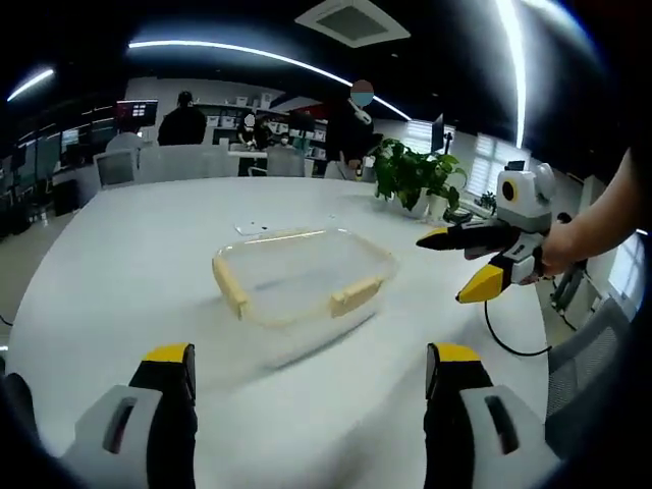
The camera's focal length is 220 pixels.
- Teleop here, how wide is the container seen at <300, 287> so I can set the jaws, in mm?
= 125
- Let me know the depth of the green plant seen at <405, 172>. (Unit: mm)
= 665
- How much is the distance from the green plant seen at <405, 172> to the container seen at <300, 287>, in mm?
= 589
